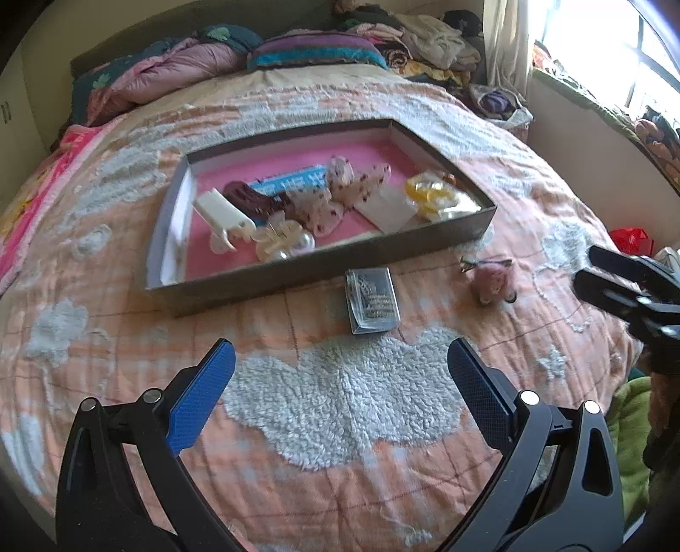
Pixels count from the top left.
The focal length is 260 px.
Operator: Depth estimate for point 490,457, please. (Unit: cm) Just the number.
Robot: 12.4
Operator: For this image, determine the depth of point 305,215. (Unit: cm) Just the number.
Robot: 21.0
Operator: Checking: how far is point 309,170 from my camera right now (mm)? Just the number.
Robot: 295
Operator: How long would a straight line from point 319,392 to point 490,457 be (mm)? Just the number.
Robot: 132
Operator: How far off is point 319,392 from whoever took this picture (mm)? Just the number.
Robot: 156
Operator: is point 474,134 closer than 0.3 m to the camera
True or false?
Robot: false
